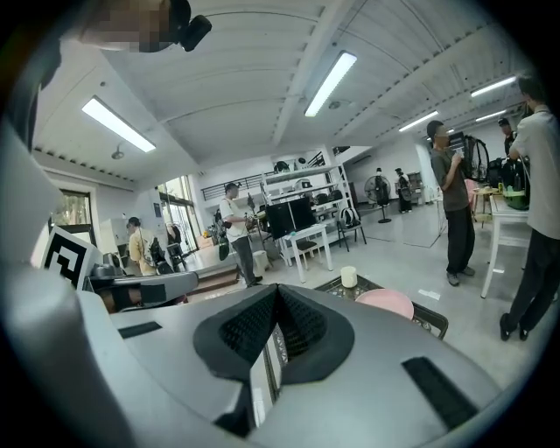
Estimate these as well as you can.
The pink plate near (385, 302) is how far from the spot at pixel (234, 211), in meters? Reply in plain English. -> Straight-line distance, the spot at pixel (234, 211) to the pink plate near (385, 302): 1.888 m.
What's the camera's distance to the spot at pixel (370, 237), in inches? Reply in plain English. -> The camera is separated from the spot at pixel (370, 237) by 105.2 in.
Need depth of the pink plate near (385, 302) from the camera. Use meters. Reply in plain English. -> The pink plate near (385, 302) appears at a camera distance of 0.423 m.
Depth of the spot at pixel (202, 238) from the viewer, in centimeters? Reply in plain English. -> Seen from the camera, the spot at pixel (202, 238) lies at a depth of 591.5 cm.
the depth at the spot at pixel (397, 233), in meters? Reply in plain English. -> Along the camera's viewing axis, the spot at pixel (397, 233) is 2.344 m out.
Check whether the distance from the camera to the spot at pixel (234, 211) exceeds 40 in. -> Yes.
